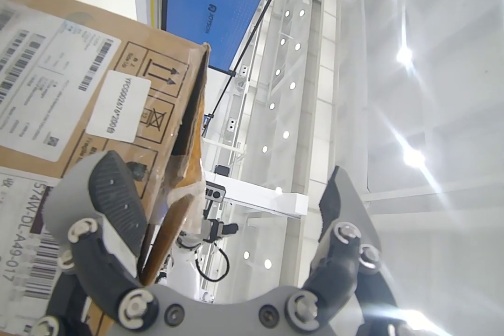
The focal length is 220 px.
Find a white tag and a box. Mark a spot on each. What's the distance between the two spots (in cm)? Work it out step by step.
White tag: at (115, 118), depth ≈ 13.9 cm
Box: at (49, 81), depth ≈ 13.4 cm
Offset in the image plane ≈ 4.7 cm
Depth offset = 13.9 - 13.4 = 0.5 cm
Total distance = sqrt(offset in the image plane^2 + depth offset^2) = sqrt(4.7^2 + 0.5^2) = 4.7 cm
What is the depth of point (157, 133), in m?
0.143
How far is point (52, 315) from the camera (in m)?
0.067
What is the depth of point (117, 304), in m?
0.064
